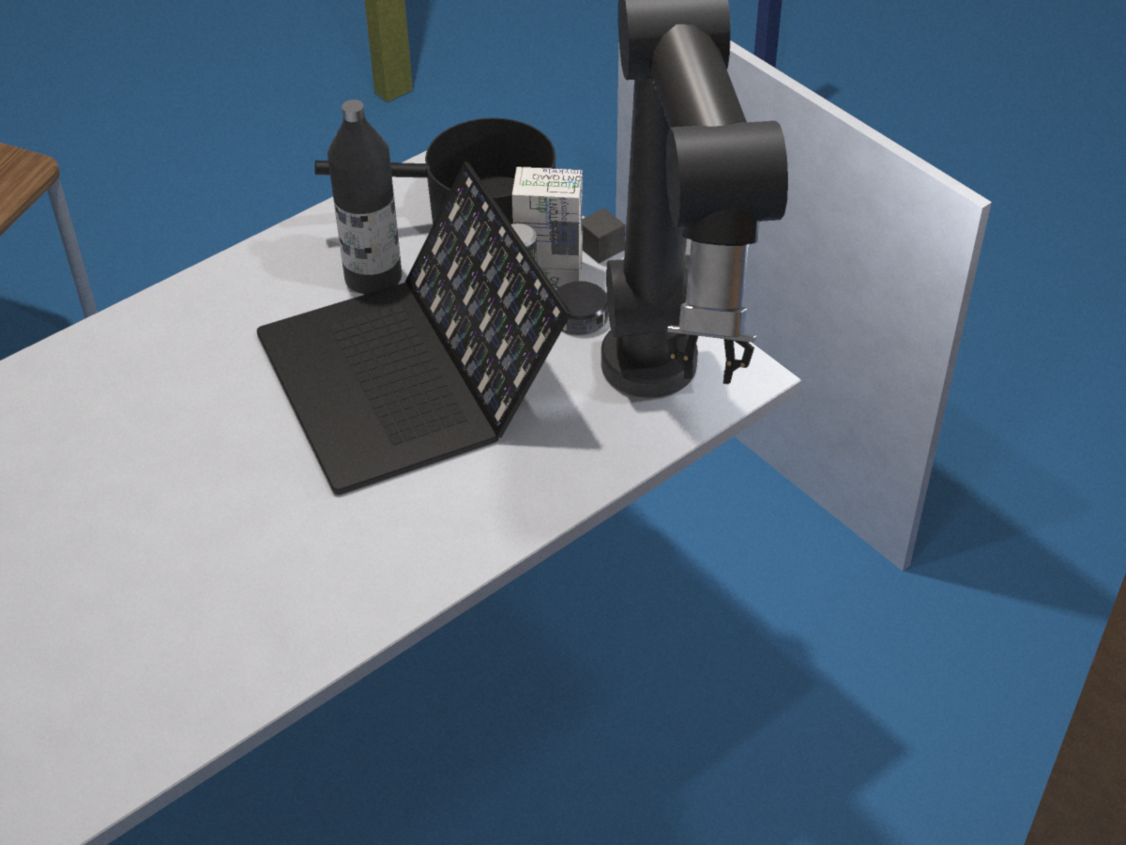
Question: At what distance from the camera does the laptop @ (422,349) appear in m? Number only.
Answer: 2.41

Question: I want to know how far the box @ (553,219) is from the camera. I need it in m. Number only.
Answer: 2.42

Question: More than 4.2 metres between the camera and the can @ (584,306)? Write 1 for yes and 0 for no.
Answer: 0

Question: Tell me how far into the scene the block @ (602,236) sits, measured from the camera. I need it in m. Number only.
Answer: 2.52

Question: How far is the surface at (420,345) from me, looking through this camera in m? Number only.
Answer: 2.41

